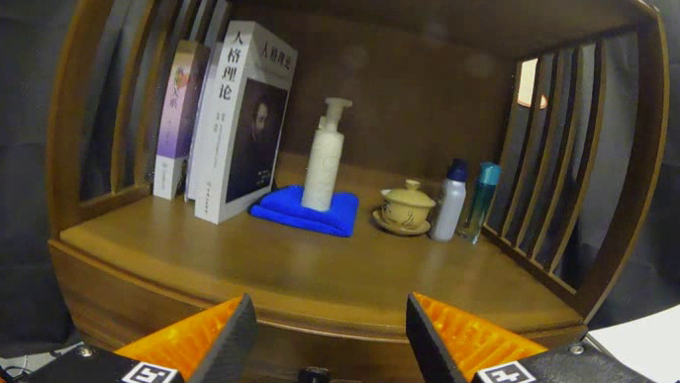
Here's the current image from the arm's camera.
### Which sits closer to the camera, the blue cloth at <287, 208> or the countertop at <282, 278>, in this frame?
the countertop

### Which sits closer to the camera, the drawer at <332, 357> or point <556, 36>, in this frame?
the drawer at <332, 357>

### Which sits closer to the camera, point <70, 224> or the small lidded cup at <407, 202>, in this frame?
point <70, 224>

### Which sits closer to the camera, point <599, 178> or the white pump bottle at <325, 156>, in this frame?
the white pump bottle at <325, 156>

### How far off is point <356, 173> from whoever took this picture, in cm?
56.9 cm

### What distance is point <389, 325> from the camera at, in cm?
23.8 cm

